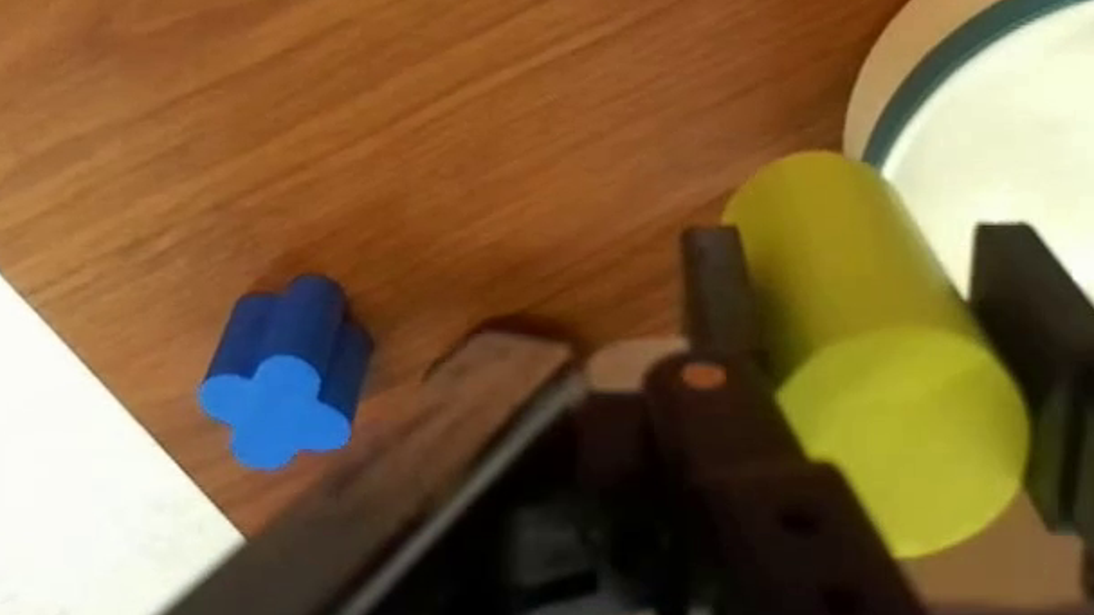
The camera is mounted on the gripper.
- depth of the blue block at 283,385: 37 centimetres
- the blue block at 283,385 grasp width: 5 centimetres
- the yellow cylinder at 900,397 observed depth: 13 centimetres
